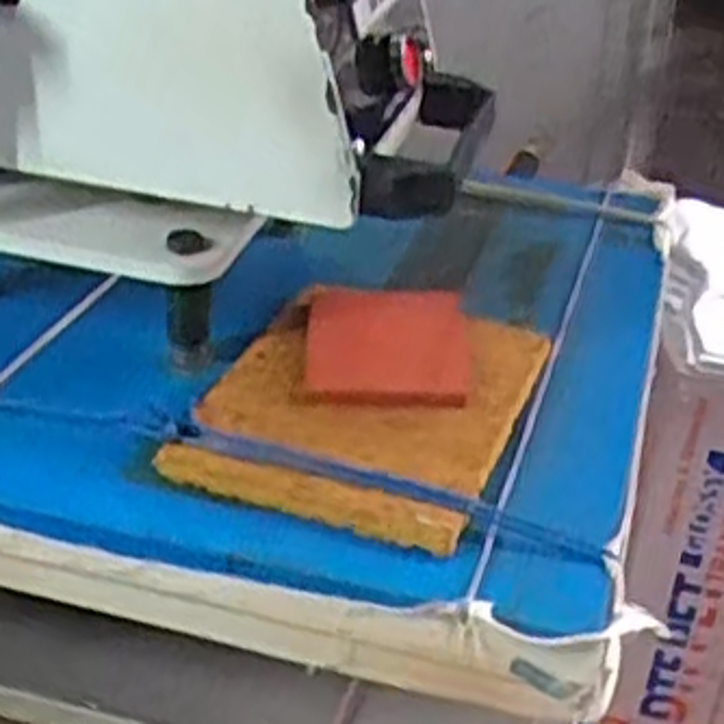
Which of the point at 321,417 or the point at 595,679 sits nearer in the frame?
the point at 595,679

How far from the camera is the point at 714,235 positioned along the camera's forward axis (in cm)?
149.8

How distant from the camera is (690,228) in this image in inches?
57.94

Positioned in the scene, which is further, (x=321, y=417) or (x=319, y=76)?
(x=321, y=417)

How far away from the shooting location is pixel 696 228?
147.9 centimetres

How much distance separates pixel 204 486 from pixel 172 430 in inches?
1.21

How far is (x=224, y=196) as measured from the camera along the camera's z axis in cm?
57.7

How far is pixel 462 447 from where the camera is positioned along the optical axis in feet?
1.900

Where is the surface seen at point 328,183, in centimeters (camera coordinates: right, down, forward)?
(-1.5, -8.2, 55.8)

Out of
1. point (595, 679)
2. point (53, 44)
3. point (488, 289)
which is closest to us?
point (595, 679)

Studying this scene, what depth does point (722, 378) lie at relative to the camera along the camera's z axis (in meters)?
1.355

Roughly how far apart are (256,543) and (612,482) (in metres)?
0.240

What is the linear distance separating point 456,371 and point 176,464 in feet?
0.483

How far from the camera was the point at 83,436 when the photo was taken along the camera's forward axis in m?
0.580

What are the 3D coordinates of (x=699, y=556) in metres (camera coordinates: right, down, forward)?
(0.423, 0.243, 1.540)

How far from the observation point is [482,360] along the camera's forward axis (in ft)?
2.097

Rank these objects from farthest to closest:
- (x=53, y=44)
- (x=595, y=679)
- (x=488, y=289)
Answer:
(x=488, y=289) → (x=53, y=44) → (x=595, y=679)

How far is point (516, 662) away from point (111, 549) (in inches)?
7.14

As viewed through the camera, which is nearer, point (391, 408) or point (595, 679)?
point (595, 679)

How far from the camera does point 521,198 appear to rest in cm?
80.5

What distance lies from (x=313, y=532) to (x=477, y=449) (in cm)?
9.3

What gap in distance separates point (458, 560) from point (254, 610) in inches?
3.56

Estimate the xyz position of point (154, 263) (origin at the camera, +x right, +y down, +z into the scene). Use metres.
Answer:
(-0.101, -0.048, 0.599)
